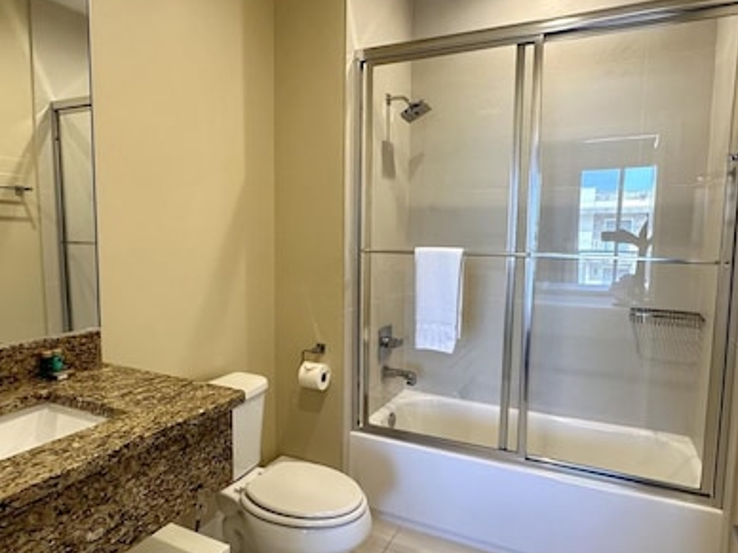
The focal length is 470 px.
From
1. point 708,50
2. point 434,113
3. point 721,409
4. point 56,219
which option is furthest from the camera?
point 434,113

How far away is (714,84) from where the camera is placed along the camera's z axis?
1912 millimetres

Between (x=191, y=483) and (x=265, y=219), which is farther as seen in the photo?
(x=265, y=219)

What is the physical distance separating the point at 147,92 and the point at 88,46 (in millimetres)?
211

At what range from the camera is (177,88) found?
164cm

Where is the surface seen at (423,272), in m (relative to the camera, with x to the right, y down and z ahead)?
(0.25, -0.02, 2.17)

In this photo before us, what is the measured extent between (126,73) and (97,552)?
1.32 metres

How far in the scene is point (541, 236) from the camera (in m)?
2.30

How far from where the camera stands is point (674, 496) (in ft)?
5.39

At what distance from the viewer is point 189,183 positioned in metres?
1.70

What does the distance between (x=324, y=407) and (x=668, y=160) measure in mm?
1896

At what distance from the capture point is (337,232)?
6.71 ft

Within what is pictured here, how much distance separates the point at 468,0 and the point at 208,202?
5.89 ft

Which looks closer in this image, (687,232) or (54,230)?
(54,230)

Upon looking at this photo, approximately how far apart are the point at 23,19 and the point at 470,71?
1815 mm

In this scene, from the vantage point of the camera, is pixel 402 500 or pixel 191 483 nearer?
pixel 191 483

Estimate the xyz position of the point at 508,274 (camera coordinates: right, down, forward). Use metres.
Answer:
(0.60, -0.01, 2.03)

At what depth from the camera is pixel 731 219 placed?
1.57m

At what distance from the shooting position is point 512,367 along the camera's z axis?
2.09 m

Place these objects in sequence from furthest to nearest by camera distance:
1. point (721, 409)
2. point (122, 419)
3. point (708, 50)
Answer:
point (708, 50), point (721, 409), point (122, 419)

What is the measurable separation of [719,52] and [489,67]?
35.1 inches

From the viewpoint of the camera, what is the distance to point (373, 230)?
7.33 ft

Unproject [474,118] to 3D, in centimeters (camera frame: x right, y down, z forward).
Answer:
(54, -81, 241)
